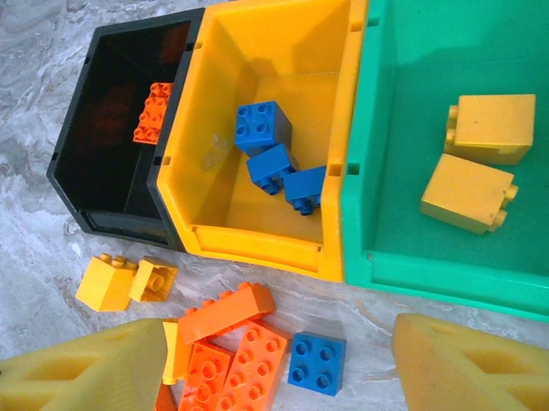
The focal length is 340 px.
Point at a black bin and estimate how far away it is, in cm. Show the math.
Location: (86, 205)
Endpoints: (112, 235), (131, 21)
Apparent size = √((131 − 112)² + (235 − 21)²) = 215 px
Real size ≈ 18.2 cm
Depth = focal length × real size / apparent size = 340 × 18.2 / 215 = 28.8 cm
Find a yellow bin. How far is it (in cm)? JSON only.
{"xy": [257, 244], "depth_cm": 22.2}
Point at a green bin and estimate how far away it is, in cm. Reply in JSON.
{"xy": [429, 274], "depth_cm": 17.8}
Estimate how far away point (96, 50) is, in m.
0.29
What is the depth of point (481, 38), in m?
0.21
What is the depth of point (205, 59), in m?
0.24
